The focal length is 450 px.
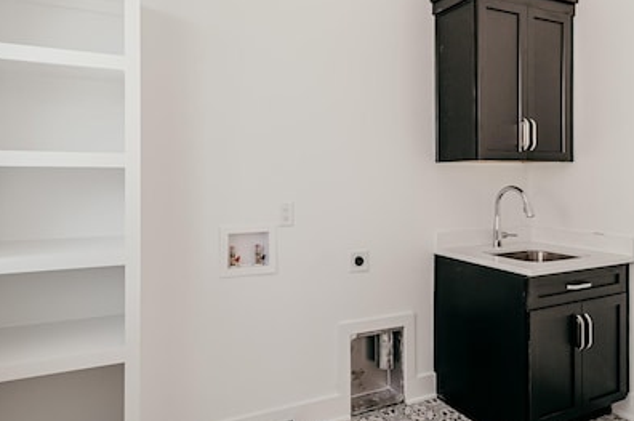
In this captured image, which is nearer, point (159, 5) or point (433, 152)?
point (159, 5)

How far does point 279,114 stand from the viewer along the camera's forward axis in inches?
86.3

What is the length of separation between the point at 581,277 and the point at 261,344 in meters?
1.62

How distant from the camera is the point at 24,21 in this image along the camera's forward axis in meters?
1.70

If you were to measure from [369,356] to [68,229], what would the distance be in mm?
1698

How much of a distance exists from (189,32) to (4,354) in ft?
4.84

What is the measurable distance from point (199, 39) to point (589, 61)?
2180mm

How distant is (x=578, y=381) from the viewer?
2.31 meters

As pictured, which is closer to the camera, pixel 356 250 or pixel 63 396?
pixel 63 396

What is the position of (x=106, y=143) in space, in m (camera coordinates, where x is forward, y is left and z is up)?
(1.86, 0.90, 0.29)

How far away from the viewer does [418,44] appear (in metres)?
2.57

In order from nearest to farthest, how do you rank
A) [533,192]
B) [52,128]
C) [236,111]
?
[52,128] → [236,111] → [533,192]

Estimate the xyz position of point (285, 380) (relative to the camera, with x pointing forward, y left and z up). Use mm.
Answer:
(2275, 163, -849)

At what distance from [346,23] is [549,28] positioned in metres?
1.17

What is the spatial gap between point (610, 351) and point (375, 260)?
1284mm

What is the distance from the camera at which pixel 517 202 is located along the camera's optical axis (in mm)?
2985

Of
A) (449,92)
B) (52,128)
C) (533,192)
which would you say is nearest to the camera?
(52,128)

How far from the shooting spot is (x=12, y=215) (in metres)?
1.73

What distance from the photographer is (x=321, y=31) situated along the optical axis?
228 cm

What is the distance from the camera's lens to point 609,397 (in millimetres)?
2412

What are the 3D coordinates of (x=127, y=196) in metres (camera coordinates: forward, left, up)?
(1.60, 0.69, 0.05)

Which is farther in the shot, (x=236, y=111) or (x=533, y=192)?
(x=533, y=192)

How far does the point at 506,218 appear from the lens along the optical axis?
294cm
